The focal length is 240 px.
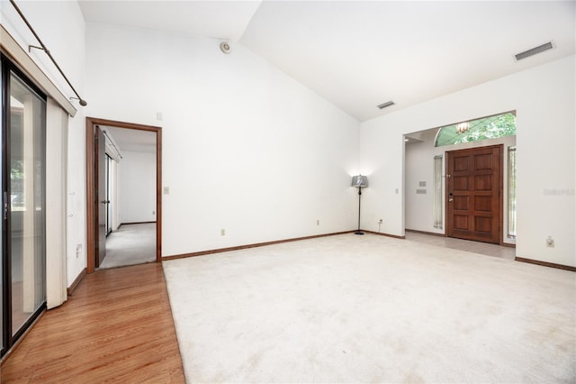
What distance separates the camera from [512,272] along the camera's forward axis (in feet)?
10.9

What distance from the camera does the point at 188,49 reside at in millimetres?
4078

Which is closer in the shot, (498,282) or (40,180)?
(40,180)

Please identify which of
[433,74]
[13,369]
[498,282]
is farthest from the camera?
[433,74]

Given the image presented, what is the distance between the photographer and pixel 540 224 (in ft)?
12.2

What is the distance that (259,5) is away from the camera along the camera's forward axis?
11.7 ft

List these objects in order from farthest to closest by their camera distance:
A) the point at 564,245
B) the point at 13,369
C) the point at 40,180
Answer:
the point at 564,245
the point at 40,180
the point at 13,369

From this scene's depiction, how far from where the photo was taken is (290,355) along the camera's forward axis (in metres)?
1.62

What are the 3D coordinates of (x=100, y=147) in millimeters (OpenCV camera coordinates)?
(-2838, -674, 3637)

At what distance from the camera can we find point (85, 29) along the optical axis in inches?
131

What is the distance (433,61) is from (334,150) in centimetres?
270

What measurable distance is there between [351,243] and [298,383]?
12.9 ft

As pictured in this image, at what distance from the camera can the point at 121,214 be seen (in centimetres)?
827

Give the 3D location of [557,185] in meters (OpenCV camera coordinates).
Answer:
(3.98, -0.10, 3.55)

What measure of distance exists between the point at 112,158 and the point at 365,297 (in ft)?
25.6

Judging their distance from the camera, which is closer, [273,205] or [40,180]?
[40,180]

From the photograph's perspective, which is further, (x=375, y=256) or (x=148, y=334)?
(x=375, y=256)

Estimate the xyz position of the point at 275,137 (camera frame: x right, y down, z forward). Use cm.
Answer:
(-26, -115, 509)

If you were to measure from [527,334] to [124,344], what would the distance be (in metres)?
3.06

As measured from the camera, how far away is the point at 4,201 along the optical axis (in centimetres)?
161

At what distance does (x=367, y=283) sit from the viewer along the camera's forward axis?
290cm

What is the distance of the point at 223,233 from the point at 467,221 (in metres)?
5.64

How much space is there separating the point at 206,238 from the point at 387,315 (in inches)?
123
